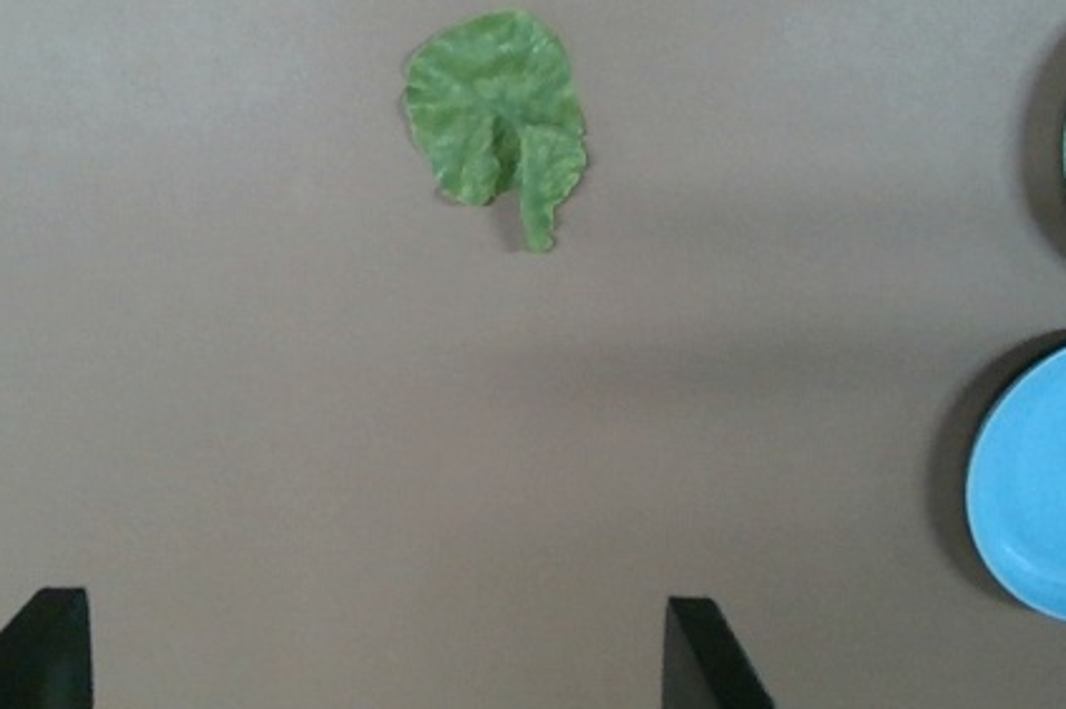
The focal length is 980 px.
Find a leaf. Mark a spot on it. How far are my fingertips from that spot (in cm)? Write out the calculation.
Where the fingertips would meet: pixel (379, 645), depth ≈ 16.4 cm
Leaf: pixel (491, 96), depth ≈ 58.1 cm
Forward = object depth - fingertip depth = 58.1 - 16.4 = 41.7 cm
Right of the fingertips ≈ 4.1 cm
Down from the fingertips ≈ -17.0 cm
Straight-line distance = √(forward² + right² + down²) = √(41.7² + 4.1² + (-17.0)²) = 45.2 cm
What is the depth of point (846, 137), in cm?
59.3
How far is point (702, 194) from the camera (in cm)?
59.9
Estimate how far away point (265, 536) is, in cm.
63.5
